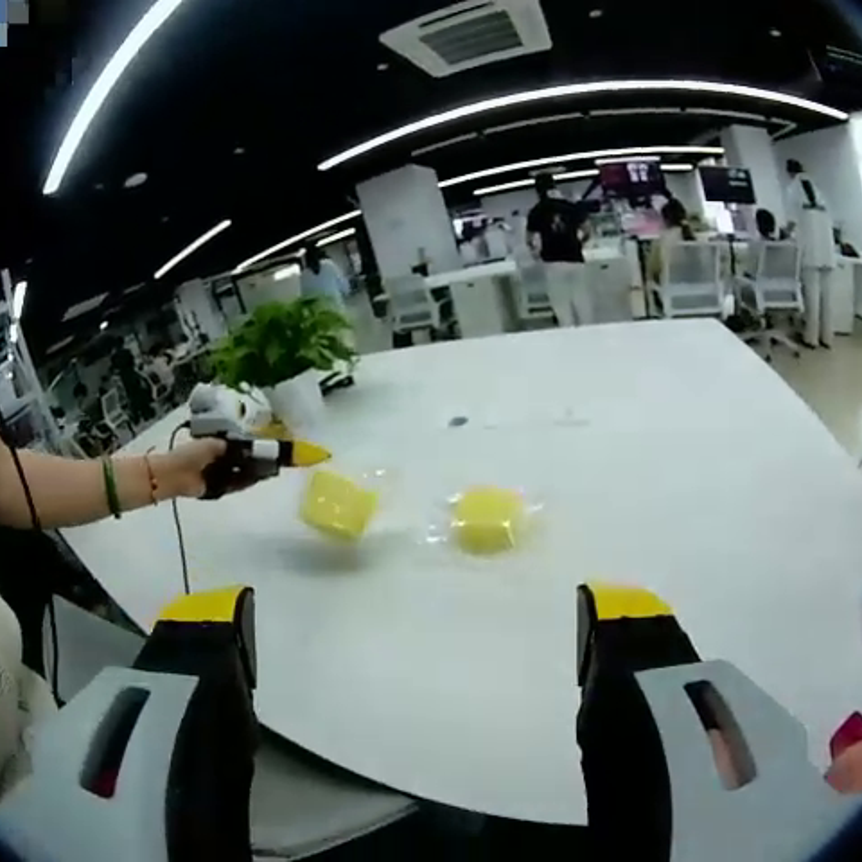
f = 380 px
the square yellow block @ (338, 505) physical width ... 9.2 cm
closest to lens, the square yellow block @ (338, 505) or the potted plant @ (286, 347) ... The square yellow block
